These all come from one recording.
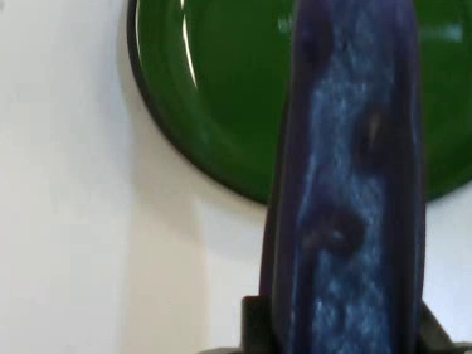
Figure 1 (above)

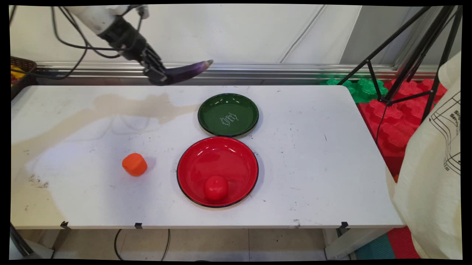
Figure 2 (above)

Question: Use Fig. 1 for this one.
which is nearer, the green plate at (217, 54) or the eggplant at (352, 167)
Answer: eggplant

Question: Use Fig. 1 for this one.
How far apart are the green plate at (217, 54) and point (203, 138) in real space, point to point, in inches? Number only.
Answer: 2.2

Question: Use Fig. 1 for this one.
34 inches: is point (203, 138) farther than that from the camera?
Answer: No.

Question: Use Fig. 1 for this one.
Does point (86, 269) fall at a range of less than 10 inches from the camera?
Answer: No.

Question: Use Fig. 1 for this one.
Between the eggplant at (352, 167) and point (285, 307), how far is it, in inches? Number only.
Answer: 1.3

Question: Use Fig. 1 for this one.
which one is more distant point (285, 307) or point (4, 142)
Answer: point (4, 142)

